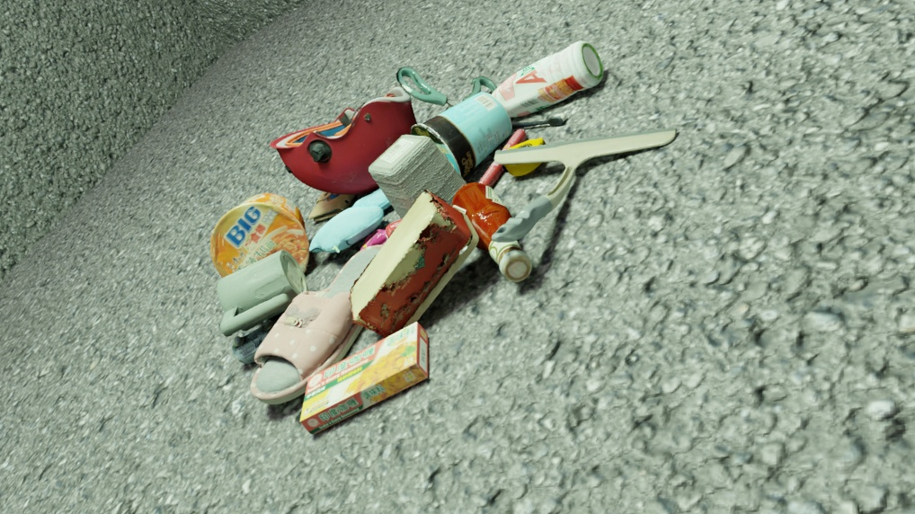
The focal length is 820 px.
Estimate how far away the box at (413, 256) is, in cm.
96.2
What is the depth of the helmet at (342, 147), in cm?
133.8
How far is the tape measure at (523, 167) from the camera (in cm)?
110.5
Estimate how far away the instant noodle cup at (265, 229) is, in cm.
130.5
